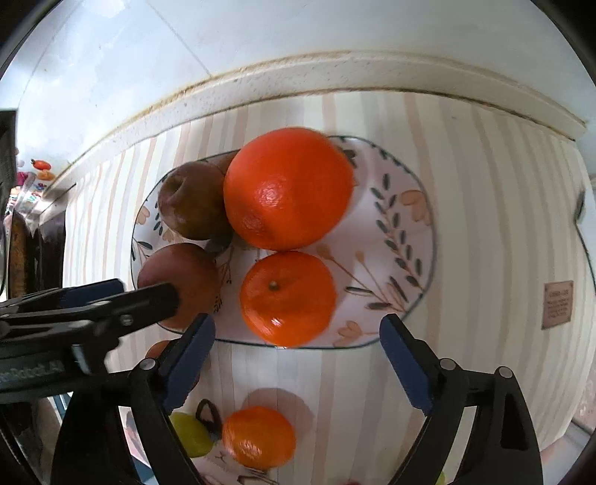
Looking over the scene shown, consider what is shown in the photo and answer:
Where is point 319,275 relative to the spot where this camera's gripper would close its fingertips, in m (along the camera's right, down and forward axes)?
(0.012, -0.023, 0.004)

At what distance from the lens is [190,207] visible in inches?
5.70

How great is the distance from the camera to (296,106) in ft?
0.666

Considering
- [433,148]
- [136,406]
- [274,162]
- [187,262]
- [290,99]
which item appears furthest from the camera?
[290,99]

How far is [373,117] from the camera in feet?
0.602

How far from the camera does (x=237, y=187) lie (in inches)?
4.85

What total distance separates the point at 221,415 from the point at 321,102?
33.8cm

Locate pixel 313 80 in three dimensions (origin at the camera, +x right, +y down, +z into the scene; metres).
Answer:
(0.018, -0.175, 0.185)

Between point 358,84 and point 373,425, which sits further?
point 358,84

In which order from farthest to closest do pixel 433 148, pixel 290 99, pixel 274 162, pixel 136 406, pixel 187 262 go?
pixel 290 99, pixel 433 148, pixel 187 262, pixel 274 162, pixel 136 406

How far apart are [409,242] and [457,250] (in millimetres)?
53

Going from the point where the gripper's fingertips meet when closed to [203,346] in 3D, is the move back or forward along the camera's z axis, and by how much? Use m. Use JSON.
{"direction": "back", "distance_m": 0.034}

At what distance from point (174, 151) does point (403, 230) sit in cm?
26.5

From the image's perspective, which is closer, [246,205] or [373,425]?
[246,205]

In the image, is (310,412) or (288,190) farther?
(310,412)

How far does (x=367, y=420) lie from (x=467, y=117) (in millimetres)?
313

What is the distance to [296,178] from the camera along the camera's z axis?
0.113m

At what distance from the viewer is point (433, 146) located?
168 mm

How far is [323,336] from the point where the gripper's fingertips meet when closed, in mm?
37

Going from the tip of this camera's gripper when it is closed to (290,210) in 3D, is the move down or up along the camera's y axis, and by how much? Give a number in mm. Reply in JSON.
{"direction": "up", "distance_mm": 59}

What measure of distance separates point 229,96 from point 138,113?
13.7cm

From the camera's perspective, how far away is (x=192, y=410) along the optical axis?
195 millimetres

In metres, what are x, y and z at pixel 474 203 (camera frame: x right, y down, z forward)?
(0.158, -0.044, 0.155)

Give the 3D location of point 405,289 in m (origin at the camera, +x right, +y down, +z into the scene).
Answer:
(0.075, 0.025, 0.145)

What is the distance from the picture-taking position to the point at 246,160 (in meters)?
0.119

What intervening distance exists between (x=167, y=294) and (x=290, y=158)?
95 mm

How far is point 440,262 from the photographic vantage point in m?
0.159
